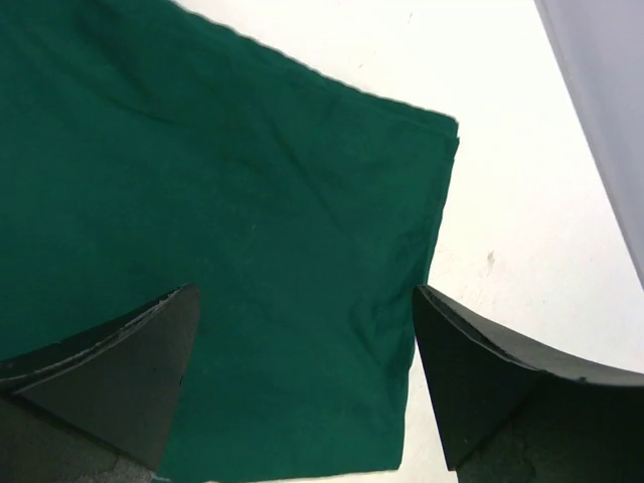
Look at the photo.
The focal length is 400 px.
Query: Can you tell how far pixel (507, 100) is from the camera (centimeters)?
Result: 48cm
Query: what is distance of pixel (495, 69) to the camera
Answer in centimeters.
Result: 47cm
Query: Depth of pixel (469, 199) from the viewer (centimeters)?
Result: 47cm
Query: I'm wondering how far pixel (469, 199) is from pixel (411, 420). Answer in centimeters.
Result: 27cm
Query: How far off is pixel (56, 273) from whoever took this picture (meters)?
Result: 0.22m
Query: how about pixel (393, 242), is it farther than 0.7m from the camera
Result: No
